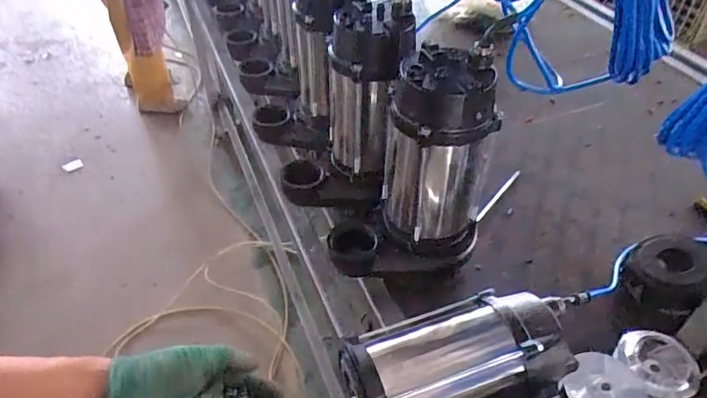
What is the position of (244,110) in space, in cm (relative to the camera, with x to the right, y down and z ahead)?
(-25.6, -20.8, 119.6)

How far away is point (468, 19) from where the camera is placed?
1.44 meters

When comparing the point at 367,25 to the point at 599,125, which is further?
the point at 599,125

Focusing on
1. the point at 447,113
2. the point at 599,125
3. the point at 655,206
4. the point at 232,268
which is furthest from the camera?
the point at 232,268

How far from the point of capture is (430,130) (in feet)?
1.91

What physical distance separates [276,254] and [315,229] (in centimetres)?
106.7

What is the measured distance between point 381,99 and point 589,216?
0.45 meters

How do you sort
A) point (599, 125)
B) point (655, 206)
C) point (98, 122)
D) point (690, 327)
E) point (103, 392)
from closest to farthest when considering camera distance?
point (103, 392)
point (690, 327)
point (655, 206)
point (599, 125)
point (98, 122)

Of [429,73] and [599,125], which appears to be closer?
[429,73]

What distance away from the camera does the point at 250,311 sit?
1.68 metres

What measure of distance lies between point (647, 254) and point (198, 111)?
2279 millimetres

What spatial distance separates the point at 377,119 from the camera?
2.453ft

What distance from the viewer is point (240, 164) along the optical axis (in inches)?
86.02

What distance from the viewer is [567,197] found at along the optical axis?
934 mm

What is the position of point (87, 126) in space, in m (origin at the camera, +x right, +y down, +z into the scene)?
(-1.357, -0.370, 2.597)

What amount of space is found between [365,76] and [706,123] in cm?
39.5

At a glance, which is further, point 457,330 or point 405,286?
point 405,286

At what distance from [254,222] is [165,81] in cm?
81.6

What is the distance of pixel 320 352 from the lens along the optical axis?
1.56 m

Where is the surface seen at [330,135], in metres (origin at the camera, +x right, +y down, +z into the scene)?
(-0.040, -0.110, 0.882)

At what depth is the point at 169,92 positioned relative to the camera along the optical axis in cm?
235.0

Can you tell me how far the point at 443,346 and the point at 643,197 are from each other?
1.830 feet

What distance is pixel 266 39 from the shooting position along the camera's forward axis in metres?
1.21
